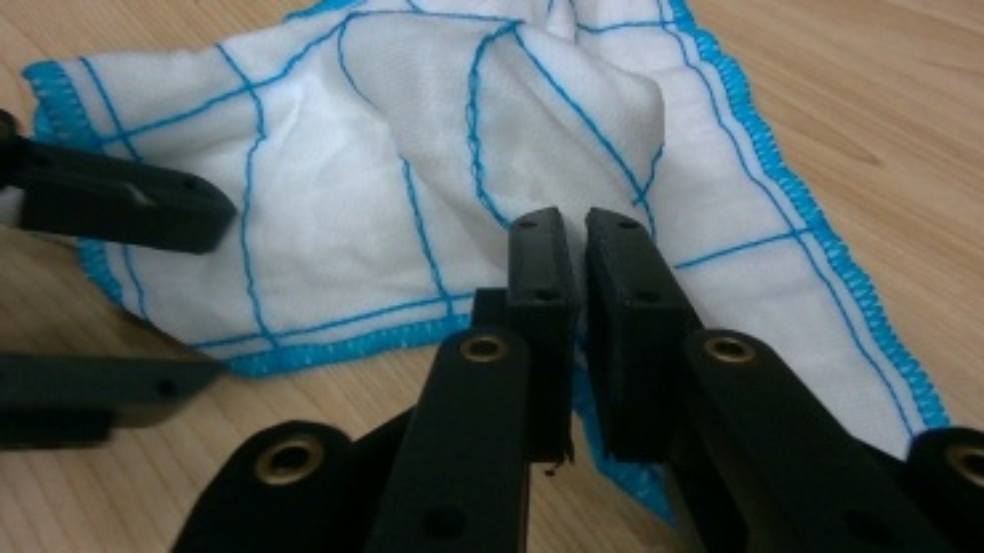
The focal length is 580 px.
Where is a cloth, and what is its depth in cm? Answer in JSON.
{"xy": [485, 155], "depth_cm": 12.0}
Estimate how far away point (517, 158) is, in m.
0.12
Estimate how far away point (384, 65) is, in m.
0.13
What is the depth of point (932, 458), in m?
0.06
